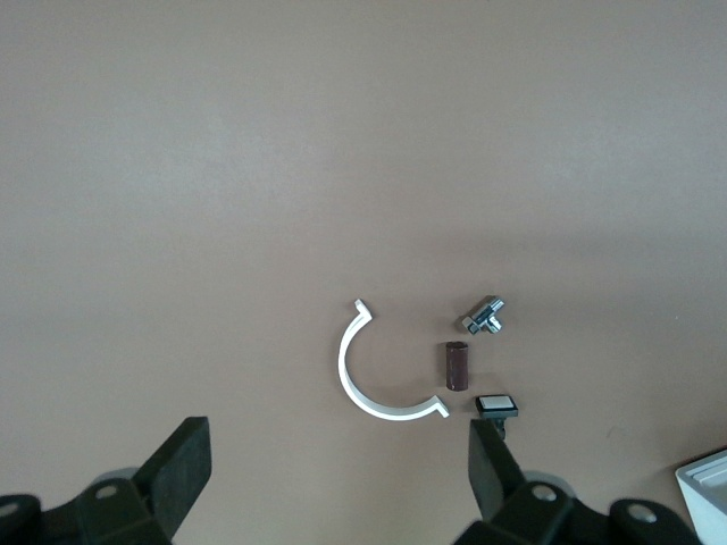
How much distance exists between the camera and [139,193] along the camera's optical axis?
56.3cm

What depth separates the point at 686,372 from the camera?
61.3 cm

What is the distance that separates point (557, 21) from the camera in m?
0.530

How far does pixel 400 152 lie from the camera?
557 millimetres

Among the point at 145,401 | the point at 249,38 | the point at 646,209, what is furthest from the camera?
the point at 145,401

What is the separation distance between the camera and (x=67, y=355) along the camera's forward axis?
0.601 meters

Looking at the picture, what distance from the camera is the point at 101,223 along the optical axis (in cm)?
56.9

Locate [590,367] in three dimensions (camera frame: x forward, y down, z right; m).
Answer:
(0.610, 0.125, 0.311)

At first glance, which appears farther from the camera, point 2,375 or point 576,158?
point 2,375

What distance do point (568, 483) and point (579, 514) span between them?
641 millimetres

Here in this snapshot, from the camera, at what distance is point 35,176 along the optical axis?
0.558m

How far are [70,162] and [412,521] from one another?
26.88 inches

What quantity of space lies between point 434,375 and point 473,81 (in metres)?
0.386

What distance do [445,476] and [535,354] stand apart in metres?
0.220

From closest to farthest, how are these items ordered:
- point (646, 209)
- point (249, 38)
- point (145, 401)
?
1. point (249, 38)
2. point (646, 209)
3. point (145, 401)

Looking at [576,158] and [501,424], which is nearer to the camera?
[576,158]

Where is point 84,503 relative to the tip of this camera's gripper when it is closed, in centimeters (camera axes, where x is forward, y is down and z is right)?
(-6.4, -1.0, -5.5)

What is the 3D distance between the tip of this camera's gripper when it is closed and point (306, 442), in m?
0.499

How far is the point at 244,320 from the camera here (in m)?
0.594

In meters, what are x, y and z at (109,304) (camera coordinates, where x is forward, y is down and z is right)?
(0.589, 0.037, -0.347)

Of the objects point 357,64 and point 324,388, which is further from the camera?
point 324,388

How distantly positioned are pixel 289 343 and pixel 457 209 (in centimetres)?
28.7

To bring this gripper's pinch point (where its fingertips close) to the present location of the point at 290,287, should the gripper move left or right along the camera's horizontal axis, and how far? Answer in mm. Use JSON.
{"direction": "left", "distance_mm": 92}

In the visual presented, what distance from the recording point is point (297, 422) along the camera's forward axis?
0.620 m

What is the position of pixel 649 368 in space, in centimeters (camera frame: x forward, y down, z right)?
(61.1, 12.8, 39.5)

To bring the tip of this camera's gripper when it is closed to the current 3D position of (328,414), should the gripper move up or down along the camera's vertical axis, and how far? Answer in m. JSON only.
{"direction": "down", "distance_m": 0.132}

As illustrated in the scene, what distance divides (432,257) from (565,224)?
17.9cm
